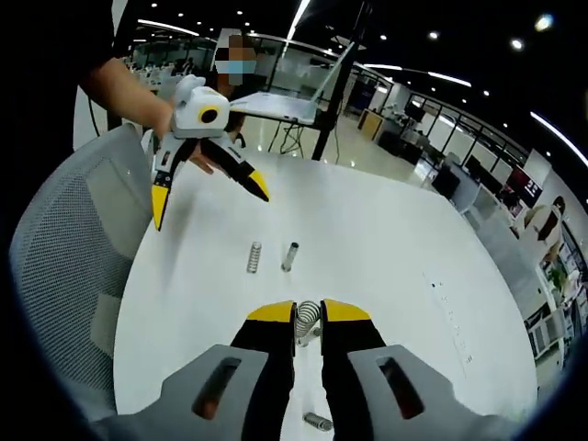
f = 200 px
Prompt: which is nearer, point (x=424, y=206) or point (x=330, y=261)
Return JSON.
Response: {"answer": "point (x=330, y=261)"}

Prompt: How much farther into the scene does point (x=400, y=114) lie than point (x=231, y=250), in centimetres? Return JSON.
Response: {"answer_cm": 421.6}

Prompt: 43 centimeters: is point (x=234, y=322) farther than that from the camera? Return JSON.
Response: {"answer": false}

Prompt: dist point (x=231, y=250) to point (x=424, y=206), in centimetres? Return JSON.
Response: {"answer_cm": 70.4}

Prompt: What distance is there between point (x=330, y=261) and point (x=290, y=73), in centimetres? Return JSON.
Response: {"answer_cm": 595.2}

